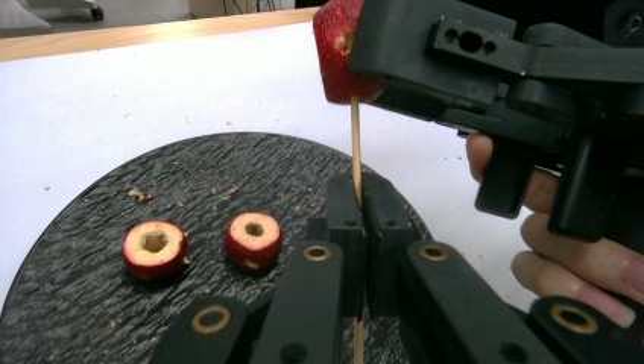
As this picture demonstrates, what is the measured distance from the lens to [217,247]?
18.6 centimetres

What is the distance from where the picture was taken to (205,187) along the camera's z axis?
210mm

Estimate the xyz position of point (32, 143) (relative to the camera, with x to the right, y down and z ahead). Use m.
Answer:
(-0.202, -0.027, 0.228)

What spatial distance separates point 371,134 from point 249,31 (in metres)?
0.233

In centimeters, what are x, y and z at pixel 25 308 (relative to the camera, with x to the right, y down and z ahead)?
(-12.4, 5.3, 13.7)

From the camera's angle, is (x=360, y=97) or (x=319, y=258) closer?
(x=319, y=258)

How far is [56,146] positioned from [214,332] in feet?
0.816

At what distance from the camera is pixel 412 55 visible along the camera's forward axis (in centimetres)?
9.0

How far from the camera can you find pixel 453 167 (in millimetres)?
291

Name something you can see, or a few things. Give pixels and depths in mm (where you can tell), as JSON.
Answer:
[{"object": "plate", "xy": [228, 166], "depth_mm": 224}, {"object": "skewer", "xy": [356, 140]}]

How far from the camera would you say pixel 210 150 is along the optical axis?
0.225 metres

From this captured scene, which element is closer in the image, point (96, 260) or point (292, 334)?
point (292, 334)

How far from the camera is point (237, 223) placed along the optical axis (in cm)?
17.6

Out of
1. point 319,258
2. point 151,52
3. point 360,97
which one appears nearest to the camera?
point 319,258

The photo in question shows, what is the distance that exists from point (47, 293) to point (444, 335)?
0.169 meters

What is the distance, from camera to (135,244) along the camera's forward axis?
15.8 centimetres

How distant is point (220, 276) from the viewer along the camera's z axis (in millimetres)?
175
